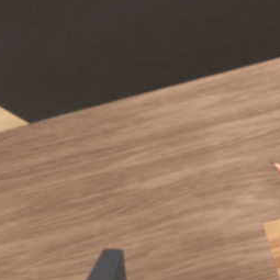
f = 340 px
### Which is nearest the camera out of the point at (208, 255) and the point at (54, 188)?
The point at (208, 255), it seems.

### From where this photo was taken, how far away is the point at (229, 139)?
The camera is 0.324 meters from the point at (229, 139).

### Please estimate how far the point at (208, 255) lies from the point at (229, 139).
Straight line: 0.112 meters.

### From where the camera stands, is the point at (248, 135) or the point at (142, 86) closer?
It's the point at (248, 135).

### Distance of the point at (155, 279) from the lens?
0.306 meters.

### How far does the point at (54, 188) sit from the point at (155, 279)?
About 0.133 meters, straight-line.

